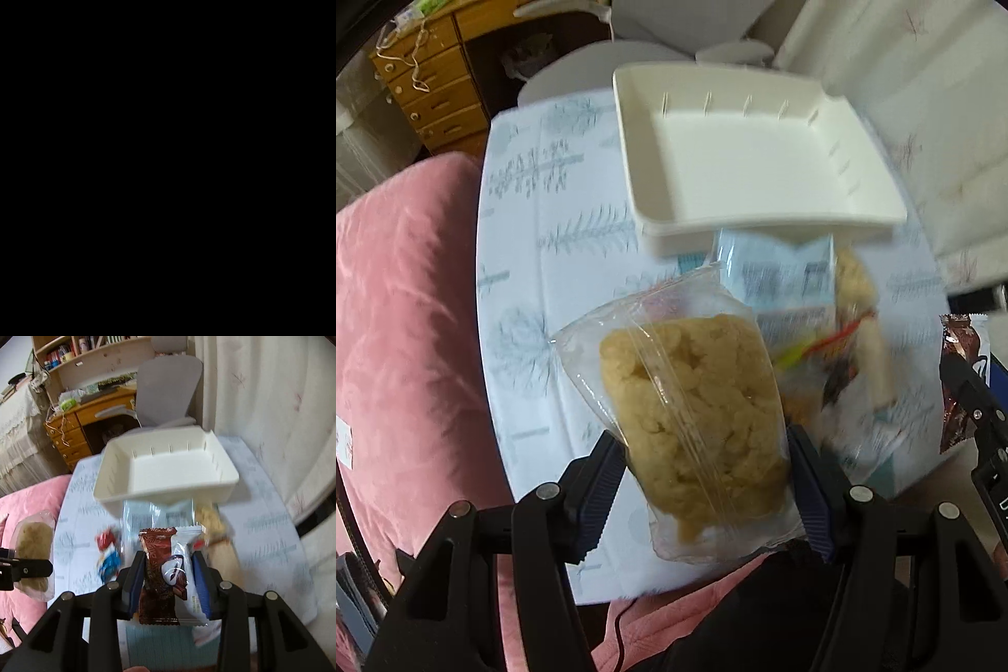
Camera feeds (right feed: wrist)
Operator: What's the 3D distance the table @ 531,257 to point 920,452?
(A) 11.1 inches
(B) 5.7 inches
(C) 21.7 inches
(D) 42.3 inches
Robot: (C)
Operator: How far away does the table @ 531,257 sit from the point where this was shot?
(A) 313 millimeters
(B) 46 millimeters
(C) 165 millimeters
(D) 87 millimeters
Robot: (A)
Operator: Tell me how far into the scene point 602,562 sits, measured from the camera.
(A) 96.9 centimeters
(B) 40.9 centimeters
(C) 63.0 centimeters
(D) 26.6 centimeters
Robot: (D)
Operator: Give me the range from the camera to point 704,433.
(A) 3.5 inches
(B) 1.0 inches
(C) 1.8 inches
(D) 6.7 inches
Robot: (A)
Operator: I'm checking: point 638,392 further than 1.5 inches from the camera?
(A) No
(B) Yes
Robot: (B)
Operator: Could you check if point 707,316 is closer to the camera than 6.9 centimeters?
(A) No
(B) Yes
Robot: (A)
